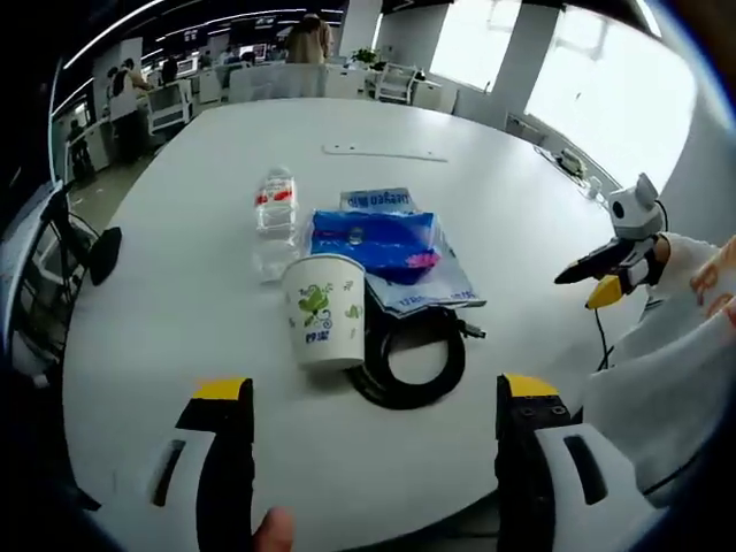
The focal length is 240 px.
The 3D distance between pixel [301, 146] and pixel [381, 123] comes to 31cm.
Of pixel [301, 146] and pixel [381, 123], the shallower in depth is pixel [301, 146].
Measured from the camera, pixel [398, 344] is 22cm away.
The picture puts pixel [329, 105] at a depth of 71cm.
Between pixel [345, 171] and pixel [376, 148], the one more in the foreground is pixel [345, 171].
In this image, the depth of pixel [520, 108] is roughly 196cm.
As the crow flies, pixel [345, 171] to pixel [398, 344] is 31cm.
